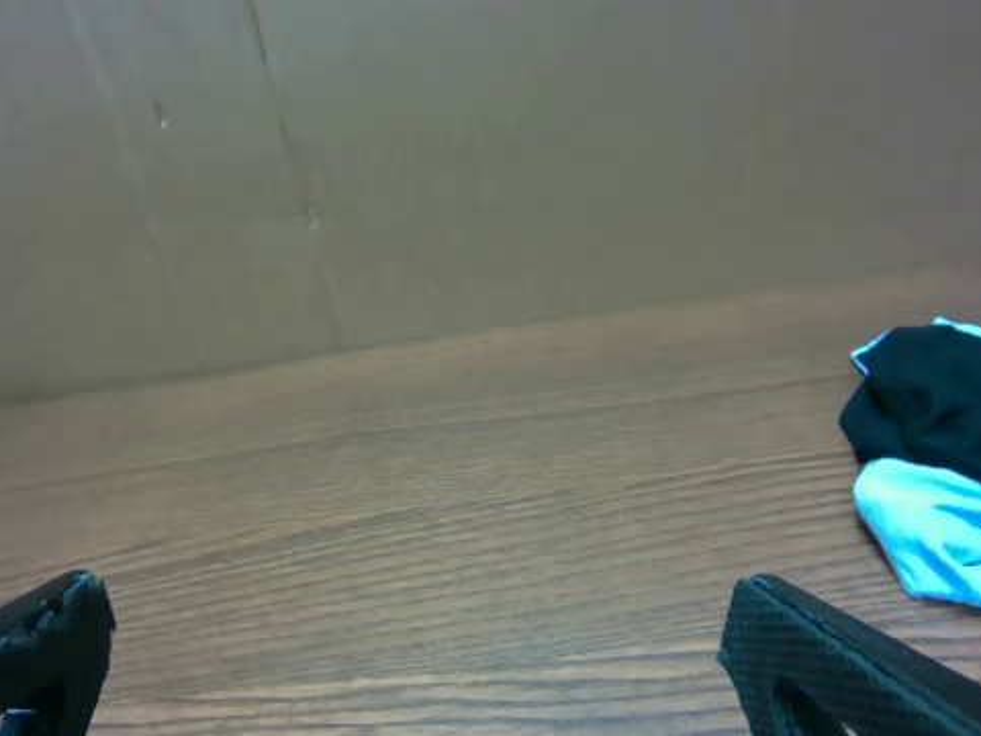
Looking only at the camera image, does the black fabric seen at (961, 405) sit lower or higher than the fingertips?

The black fabric seen at (961, 405) is higher in the camera image.

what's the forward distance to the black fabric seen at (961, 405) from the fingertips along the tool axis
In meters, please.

That'd be 0.226 m.

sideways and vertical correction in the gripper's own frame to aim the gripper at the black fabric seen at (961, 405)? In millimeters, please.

Move the gripper 276 mm to the right and 87 mm down.

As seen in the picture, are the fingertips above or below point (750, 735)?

The fingertips appear above point (750, 735) in the picture.

